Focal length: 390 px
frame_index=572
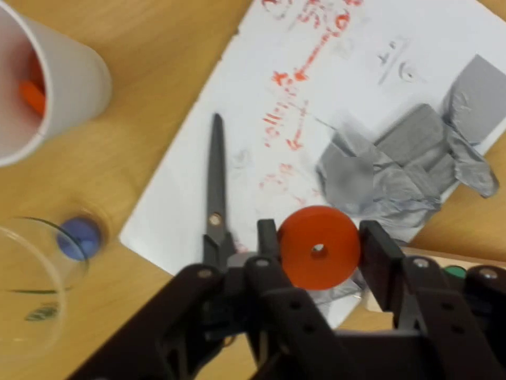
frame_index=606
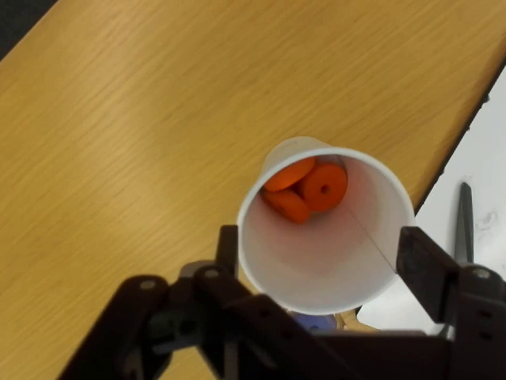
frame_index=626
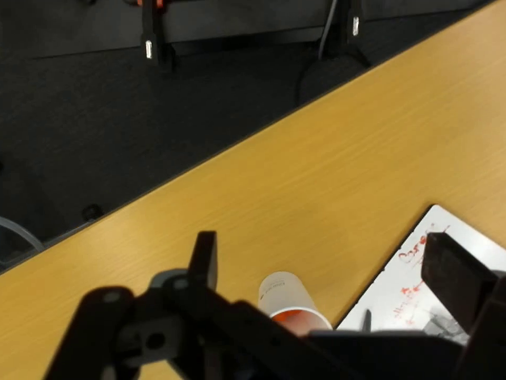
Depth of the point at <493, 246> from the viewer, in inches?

Somewhere near 19.8 inches.

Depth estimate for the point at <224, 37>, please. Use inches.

Approximately 18.1 inches.

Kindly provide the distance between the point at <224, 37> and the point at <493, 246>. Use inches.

They're about 16.9 inches apart.

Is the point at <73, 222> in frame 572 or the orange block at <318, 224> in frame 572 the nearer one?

The nearer one is the orange block at <318, 224> in frame 572.

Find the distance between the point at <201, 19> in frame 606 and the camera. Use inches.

It's about 10.1 inches away.

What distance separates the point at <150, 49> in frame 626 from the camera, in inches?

Roughly 16.9 inches.

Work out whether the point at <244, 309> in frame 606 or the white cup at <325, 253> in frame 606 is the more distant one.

That would be the white cup at <325, 253> in frame 606.

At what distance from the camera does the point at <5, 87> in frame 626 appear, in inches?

I'd estimate 56.5 inches.

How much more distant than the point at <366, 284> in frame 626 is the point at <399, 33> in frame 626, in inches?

Estimated 34.8 inches.

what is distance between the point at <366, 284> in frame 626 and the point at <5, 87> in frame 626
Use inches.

That's roughly 59.2 inches.

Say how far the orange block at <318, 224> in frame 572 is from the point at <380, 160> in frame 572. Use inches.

~5.9 inches

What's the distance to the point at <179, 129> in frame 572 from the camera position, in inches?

It's roughly 12.1 inches from the lens.

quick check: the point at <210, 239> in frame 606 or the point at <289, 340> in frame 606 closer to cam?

Should be the point at <289, 340> in frame 606.

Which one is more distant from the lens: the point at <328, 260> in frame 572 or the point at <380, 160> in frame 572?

The farther one is the point at <380, 160> in frame 572.

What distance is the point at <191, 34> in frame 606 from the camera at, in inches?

Depth: 10.2 inches.

